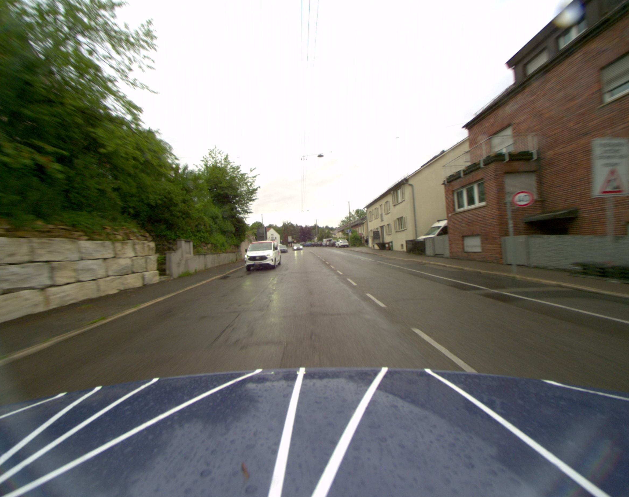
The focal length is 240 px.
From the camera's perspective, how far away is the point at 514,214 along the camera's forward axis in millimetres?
11450

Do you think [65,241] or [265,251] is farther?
[265,251]

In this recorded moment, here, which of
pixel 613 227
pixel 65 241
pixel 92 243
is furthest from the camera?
pixel 613 227

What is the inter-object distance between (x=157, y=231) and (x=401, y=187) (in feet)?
68.4

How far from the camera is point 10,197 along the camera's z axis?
6.47m

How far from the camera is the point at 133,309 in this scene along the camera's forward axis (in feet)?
22.8

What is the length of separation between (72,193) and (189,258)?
264 inches

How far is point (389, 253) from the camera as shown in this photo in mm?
22551

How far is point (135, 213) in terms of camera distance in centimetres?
1459

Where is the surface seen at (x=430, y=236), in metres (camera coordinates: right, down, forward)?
(8.77, -0.94, 19.11)

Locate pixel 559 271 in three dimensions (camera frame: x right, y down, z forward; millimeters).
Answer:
(8524, 789, 8998)

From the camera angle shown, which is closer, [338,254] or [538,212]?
[538,212]

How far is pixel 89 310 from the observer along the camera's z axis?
697 cm

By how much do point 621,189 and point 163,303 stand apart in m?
13.9

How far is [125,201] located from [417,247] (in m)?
19.6

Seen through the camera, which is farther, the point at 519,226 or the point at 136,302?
the point at 519,226

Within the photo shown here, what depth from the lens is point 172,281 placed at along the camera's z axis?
12.1 metres

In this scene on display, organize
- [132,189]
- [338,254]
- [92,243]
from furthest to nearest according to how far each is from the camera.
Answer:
[338,254], [132,189], [92,243]

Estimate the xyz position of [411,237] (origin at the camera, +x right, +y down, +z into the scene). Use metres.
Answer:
(8.49, -0.98, 22.00)

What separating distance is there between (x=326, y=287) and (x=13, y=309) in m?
8.49

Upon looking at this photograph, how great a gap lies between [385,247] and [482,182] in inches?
705

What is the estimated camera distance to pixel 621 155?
23.5ft

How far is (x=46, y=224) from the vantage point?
7.18 metres
